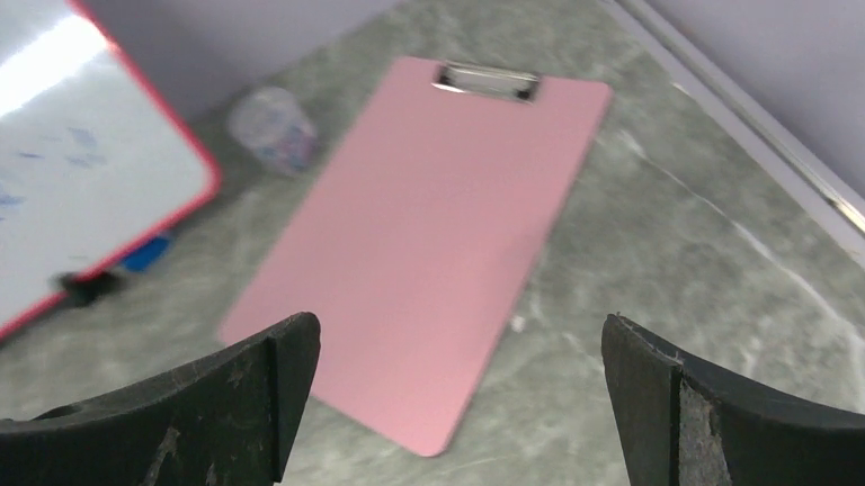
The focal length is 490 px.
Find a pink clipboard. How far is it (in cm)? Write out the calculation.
Pixel: (403, 255)
Opposite edges: (326, 403), (493, 70)
Size in pixels = sqrt((493 - 326)**2 + (403 - 70)**2) = 373 px
Real size ~ 30.3 cm
Depth = focal length * real size / size in pixels = 490 * 30.3 / 373 = 39.8 cm
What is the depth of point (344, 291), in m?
0.375
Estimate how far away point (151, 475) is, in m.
0.075
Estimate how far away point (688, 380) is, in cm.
9.0
